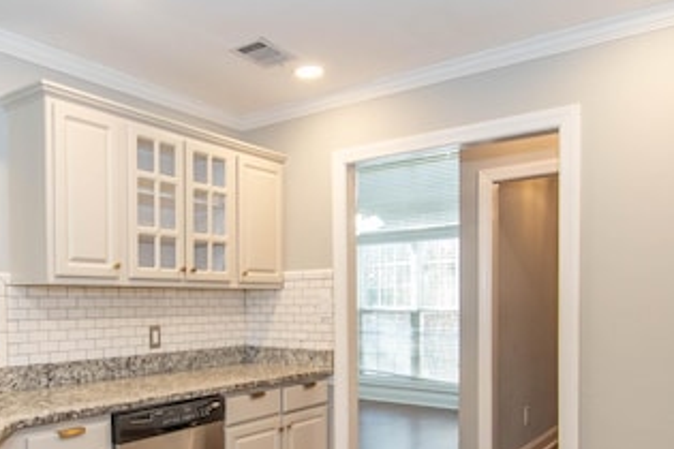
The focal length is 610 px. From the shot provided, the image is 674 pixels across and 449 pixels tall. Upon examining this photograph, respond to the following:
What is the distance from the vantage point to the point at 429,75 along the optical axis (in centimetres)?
335

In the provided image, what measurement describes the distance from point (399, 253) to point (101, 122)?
5481mm

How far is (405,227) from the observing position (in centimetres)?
764

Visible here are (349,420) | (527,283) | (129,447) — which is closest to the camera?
(129,447)

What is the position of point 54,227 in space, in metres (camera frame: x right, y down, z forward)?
(-1.19, 0.01, 2.44)

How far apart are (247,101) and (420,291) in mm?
4525

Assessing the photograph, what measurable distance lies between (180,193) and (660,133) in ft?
6.96

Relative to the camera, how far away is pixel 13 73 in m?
2.64

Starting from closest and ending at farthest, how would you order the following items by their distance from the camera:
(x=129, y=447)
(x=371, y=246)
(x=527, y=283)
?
(x=129, y=447) → (x=527, y=283) → (x=371, y=246)

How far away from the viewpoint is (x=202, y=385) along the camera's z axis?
2697 millimetres

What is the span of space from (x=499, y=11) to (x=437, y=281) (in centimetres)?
504

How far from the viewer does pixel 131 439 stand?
226 cm

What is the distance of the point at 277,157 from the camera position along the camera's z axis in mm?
3690

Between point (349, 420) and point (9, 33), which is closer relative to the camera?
point (9, 33)

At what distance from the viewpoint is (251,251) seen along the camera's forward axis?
136 inches

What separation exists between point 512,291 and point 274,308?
5.88 ft

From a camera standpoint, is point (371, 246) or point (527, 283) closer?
point (527, 283)

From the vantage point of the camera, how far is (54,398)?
2.30m

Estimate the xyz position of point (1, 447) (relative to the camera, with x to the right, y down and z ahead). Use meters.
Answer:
(-1.12, 0.74, 1.82)

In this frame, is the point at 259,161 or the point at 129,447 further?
the point at 259,161

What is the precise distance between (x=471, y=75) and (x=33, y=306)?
93.8 inches

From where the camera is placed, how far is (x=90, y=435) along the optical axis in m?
2.13

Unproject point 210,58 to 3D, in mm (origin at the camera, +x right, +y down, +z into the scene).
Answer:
(-629, -791, 3024)
